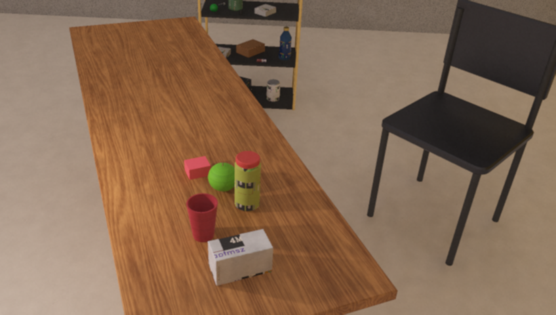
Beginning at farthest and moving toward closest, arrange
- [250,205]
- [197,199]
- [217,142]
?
[217,142] → [250,205] → [197,199]

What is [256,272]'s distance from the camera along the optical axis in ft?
3.61

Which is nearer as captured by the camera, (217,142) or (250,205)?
(250,205)

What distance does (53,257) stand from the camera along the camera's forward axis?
6.510ft

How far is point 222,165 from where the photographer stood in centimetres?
130.8

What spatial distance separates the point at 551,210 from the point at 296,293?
173.1 cm

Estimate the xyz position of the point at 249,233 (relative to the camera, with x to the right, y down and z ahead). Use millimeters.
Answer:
(-59, 158, 1110)

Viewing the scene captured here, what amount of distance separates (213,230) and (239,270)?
0.450 ft

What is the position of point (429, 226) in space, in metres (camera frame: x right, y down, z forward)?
(0.634, 0.289, 2.225)

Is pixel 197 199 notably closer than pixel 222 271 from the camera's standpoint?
No

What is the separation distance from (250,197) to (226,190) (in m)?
0.10

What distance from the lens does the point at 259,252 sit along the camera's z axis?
3.517 ft

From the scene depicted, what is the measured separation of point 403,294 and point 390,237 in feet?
0.98

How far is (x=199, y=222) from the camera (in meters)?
1.14

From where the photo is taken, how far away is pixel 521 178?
100.14 inches

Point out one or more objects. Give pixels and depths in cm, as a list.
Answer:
- cup [202,220]: 113.5 cm
- box [240,256]: 105.7 cm
- block [197,167]: 136.1 cm
- jar [247,180]: 121.7 cm

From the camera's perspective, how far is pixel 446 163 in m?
2.62

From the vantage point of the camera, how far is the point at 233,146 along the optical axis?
1.51 m
